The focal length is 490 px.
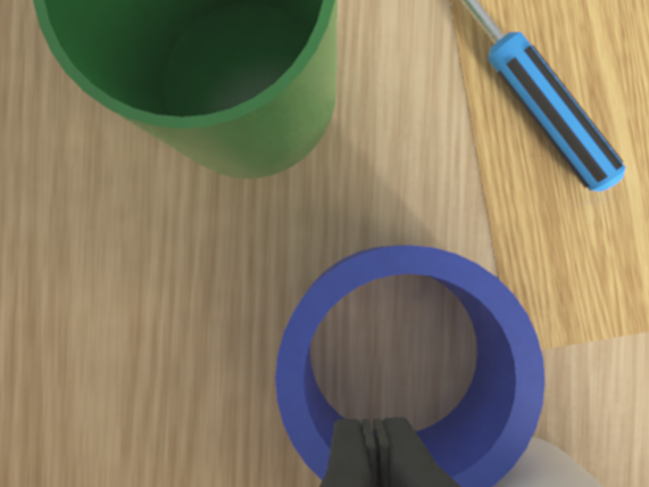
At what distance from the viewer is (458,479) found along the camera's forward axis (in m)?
0.174

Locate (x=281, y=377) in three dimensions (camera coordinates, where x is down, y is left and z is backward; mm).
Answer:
(48, 16, -176)

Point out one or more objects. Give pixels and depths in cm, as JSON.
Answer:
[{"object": "screwdriver", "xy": [546, 100], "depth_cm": 20.4}, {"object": "mug", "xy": [202, 59], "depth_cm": 22.1}]

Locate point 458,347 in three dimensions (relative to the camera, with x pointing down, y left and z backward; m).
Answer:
(0.047, -0.061, -0.222)

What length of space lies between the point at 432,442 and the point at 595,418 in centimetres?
7.8

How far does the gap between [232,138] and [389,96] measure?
0.103 m

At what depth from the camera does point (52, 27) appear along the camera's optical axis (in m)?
0.130

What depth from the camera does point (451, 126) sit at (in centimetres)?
22.3

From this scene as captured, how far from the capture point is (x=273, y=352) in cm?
22.4

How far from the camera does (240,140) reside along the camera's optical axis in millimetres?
151

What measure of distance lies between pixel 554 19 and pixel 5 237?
0.270m

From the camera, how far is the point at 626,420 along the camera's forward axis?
22.0cm

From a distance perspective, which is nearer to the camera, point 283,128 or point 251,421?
point 283,128

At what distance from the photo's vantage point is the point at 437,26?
0.732 ft

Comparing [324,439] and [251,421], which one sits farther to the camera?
[251,421]

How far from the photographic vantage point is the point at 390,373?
223 millimetres

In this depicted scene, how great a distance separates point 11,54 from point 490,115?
0.729 feet
